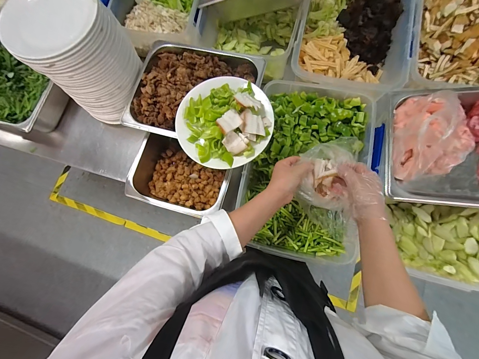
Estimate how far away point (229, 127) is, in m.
0.462
